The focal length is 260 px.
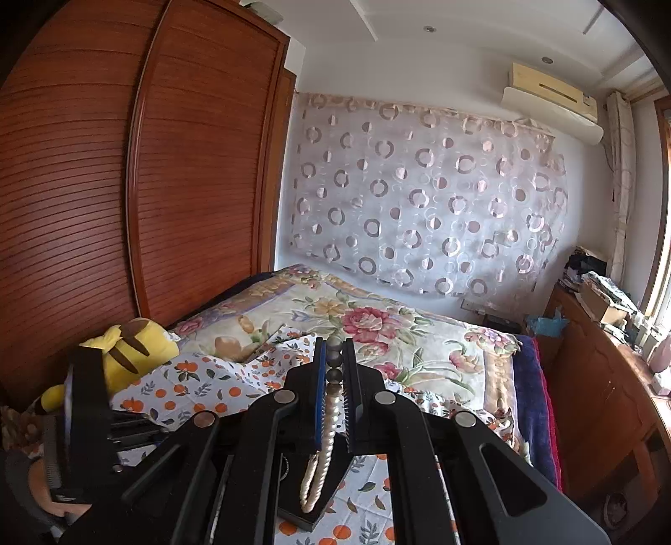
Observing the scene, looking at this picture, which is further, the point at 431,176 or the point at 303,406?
the point at 431,176

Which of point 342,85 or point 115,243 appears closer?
point 115,243

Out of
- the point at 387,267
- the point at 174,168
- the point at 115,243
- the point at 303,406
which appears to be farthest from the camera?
the point at 387,267

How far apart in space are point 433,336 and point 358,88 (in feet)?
6.495

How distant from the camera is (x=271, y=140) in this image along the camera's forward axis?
1172mm

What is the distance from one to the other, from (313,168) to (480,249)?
1.524 meters

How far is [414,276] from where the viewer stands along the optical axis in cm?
201.9

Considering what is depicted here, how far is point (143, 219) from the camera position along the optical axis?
69.4 centimetres

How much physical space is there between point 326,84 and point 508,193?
1.764 m

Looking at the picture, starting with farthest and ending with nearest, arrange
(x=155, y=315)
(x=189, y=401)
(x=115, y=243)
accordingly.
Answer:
(x=155, y=315), (x=115, y=243), (x=189, y=401)

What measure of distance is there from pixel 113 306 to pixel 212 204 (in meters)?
0.591

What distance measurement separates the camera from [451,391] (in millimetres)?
786

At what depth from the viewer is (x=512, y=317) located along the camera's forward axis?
1.722 meters

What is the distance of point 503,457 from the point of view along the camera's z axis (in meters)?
0.048

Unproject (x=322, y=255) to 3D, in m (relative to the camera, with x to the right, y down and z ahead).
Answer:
(-0.107, -0.241, 2.291)

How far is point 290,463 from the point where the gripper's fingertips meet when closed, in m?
0.254

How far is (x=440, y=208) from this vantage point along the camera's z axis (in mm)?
1770

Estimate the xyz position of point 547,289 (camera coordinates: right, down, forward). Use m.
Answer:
(1.701, 0.058, 1.543)

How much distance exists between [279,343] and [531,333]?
157.9 centimetres

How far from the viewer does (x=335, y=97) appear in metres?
1.780

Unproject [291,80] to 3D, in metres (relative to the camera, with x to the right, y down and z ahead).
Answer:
(-0.380, -1.787, 1.742)

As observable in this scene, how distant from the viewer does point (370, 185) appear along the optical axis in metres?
1.933

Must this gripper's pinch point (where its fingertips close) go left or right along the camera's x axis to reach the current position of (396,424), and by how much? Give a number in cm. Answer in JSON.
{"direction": "right", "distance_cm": 1.7}

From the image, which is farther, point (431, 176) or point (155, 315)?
point (431, 176)

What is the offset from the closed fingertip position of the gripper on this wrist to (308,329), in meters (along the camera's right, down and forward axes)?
(-0.108, 0.157, 0.929)

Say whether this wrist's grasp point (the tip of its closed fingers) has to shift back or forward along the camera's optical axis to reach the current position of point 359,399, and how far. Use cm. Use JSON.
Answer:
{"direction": "back", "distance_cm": 4.7}

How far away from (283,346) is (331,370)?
79.0cm
